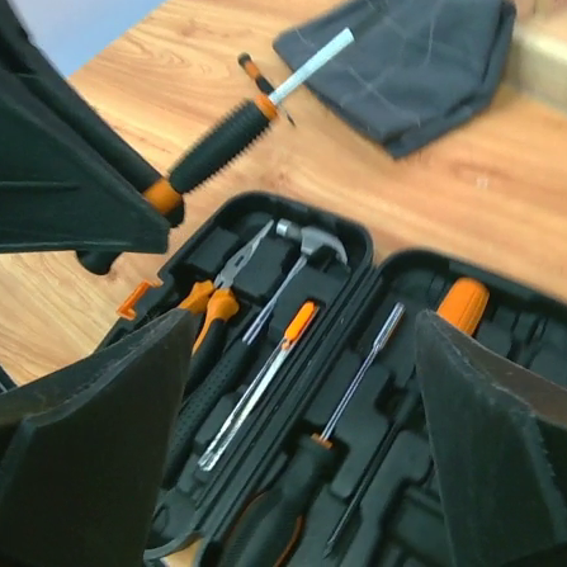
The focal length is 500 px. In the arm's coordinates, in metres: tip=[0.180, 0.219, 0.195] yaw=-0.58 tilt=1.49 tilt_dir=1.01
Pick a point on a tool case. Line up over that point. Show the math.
Tool case: at (396, 528)
Spot straight below the gripper: (378, 457)
Offset right in the image ≈ 0.006 m
Offset up in the image ≈ -0.036 m
Image right, in the arm's axes = (cos(yaw), sin(yaw)) = (cos(-0.58), sin(-0.58)) = (0.836, -0.548)
Image up, in the arm's axes = (-sin(yaw), cos(yaw)) = (0.548, 0.836)
Move = offset right × image right + offset up × image up = 0.006 × (0.836, -0.548) + (-0.036) × (0.548, 0.836) = (-0.015, -0.033) m
Goal = tip + move = (0.180, 0.219) + (-0.015, -0.033) = (0.165, 0.186) m
Distance to move = √((-0.015)² + (-0.033)²) = 0.036 m
Lined up before the move (within 0.02 m)? 0.036 ≥ 0.02, so no
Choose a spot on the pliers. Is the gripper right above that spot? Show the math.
Pliers: at (209, 301)
Spot straight below the gripper: (378, 457)
Offset right in the image ≈ -0.116 m
Offset up in the image ≈ 0.115 m
Image right, in the arm's axes = (cos(yaw), sin(yaw)) = (cos(-0.58), sin(-0.58)) = (0.836, -0.548)
Image up, in the arm's axes = (-sin(yaw), cos(yaw)) = (0.548, 0.836)
Move = offset right × image right + offset up × image up = -0.116 × (0.836, -0.548) + 0.115 × (0.548, 0.836) = (-0.034, 0.160) m
Goal = tip + move = (0.180, 0.219) + (-0.034, 0.160) = (0.146, 0.379) m
Distance to move = √((-0.034)² + 0.160²) = 0.164 m
Lined up (within 0.02 m)? 0.164 ≥ 0.02, so no
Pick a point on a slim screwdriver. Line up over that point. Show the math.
Slim screwdriver: at (267, 532)
Spot straight below the gripper: (378, 457)
Offset right in the image ≈ -0.060 m
Offset up in the image ≈ -0.037 m
Image right, in the arm's axes = (cos(yaw), sin(yaw)) = (cos(-0.58), sin(-0.58)) = (0.836, -0.548)
Image up, in the arm's axes = (-sin(yaw), cos(yaw)) = (0.548, 0.836)
Move = offset right × image right + offset up × image up = -0.060 × (0.836, -0.548) + (-0.037) × (0.548, 0.836) = (-0.070, 0.002) m
Goal = tip + move = (0.180, 0.219) + (-0.070, 0.002) = (0.110, 0.221) m
Distance to move = √((-0.070)² + 0.002²) = 0.070 m
Lined up before the move (within 0.02 m)? 0.070 ≥ 0.02, so no
